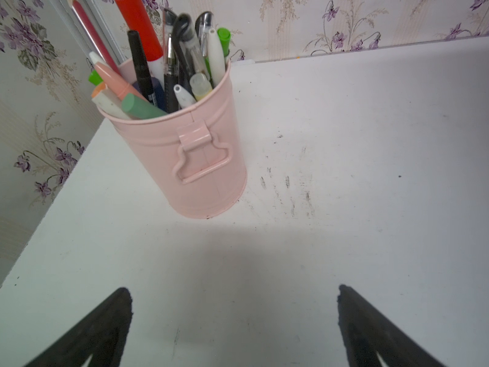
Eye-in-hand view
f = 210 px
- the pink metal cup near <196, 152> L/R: Left.
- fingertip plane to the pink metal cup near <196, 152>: 7.0 cm.
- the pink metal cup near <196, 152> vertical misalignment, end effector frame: Up 4.1 cm.
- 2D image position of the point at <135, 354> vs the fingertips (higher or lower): Lower.
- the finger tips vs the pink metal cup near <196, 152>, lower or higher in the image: Lower.
